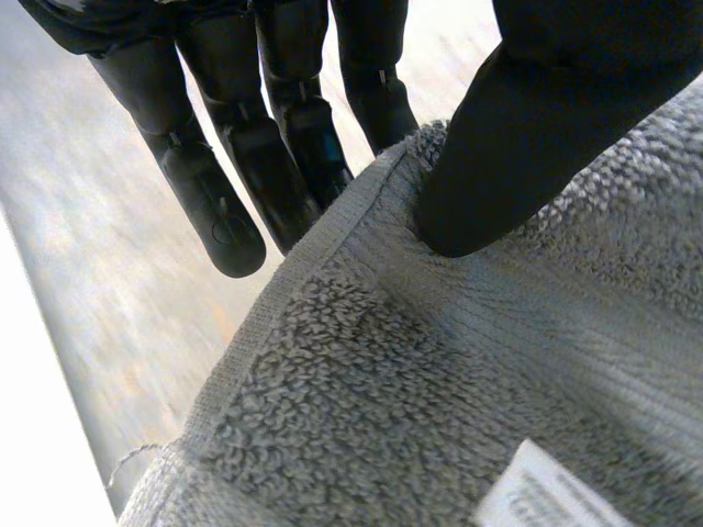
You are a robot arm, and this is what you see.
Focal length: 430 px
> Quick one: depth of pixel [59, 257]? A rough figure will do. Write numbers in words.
Six hundred fifty millimetres.
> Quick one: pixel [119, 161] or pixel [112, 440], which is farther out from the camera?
Pixel [119, 161].
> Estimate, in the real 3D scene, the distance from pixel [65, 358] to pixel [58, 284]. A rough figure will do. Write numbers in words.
One hundred fourteen millimetres.
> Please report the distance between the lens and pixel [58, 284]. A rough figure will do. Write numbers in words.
Six hundred thirty-five millimetres.
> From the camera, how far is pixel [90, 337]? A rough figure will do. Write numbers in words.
Six hundred five millimetres.
